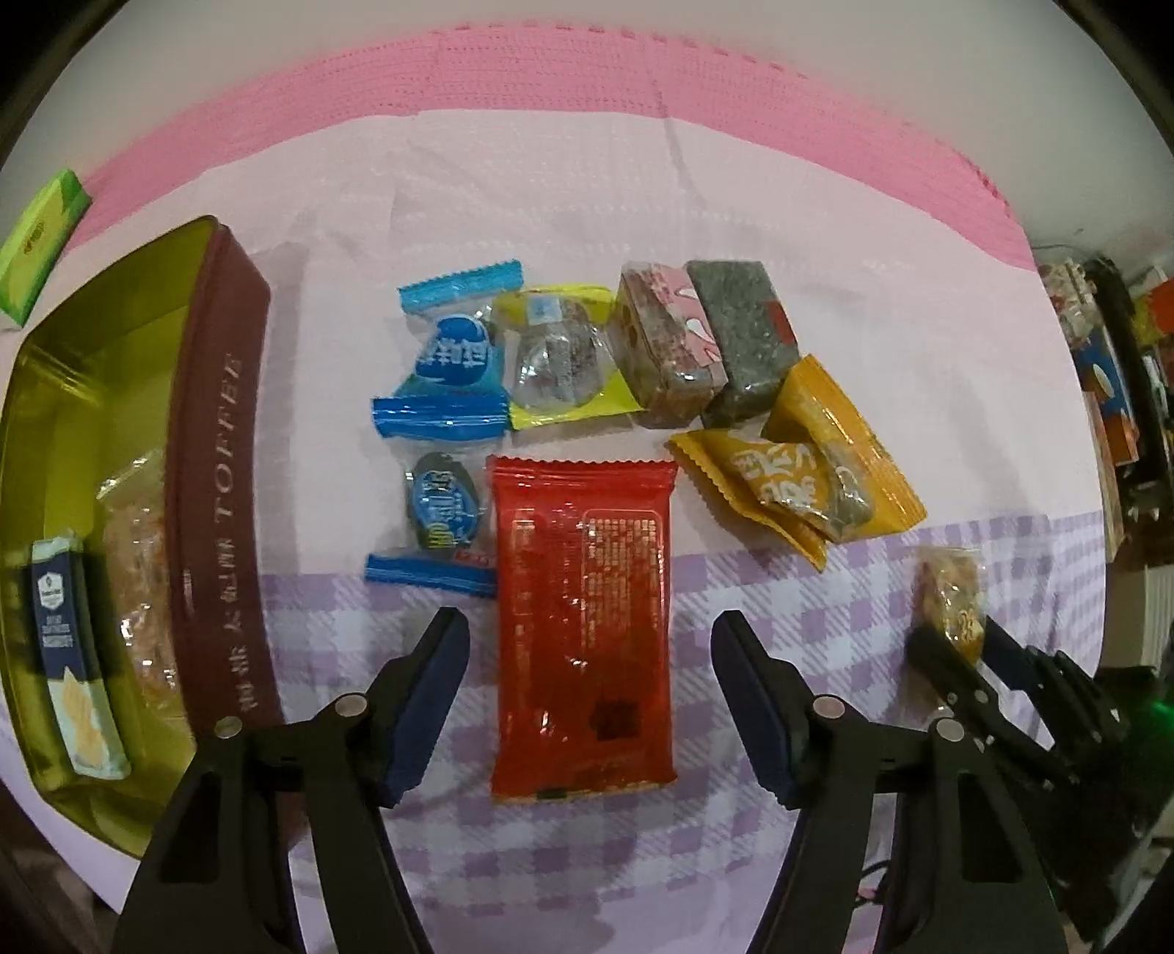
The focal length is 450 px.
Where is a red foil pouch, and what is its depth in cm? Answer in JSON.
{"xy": [585, 713], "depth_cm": 12.3}
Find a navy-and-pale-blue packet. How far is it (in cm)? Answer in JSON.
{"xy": [446, 435], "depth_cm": 13.1}
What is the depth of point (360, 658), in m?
0.128
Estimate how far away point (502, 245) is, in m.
0.161
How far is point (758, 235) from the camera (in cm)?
18.1
